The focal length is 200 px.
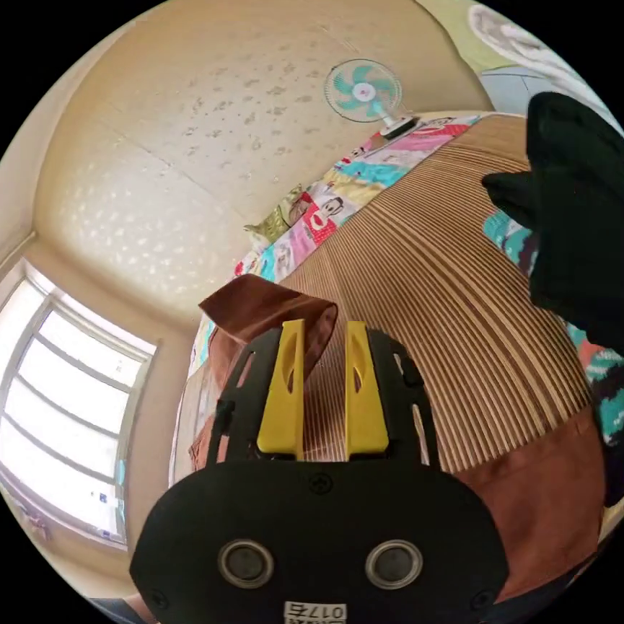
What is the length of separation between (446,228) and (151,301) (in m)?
2.43

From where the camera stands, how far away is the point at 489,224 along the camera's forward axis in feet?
0.81

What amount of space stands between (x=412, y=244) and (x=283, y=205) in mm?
1045

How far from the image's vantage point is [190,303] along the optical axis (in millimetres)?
1862

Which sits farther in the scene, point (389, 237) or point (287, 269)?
point (287, 269)

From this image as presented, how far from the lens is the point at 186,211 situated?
1292 mm

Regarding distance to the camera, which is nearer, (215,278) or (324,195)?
(324,195)

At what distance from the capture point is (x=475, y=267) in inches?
10.75

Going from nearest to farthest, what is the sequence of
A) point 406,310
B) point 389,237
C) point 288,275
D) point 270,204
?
point 406,310
point 389,237
point 288,275
point 270,204

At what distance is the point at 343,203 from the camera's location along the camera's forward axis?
0.79 m

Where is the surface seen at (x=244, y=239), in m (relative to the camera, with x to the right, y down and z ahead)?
(-0.534, -0.575, 1.515)

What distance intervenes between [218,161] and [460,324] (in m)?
1.61

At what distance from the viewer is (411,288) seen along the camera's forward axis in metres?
0.36

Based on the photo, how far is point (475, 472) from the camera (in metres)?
0.14

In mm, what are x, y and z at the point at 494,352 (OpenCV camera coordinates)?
(245, 49, 200)

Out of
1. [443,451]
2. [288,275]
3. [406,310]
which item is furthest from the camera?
[288,275]

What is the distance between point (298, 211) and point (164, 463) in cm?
216.4

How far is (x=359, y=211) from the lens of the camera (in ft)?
2.19

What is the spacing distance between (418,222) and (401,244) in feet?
0.25

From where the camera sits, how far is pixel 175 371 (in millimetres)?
1708

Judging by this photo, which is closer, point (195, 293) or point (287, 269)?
point (287, 269)

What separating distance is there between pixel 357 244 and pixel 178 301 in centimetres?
195.2

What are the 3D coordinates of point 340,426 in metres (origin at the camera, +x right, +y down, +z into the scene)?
(0.048, 0.198, 0.313)
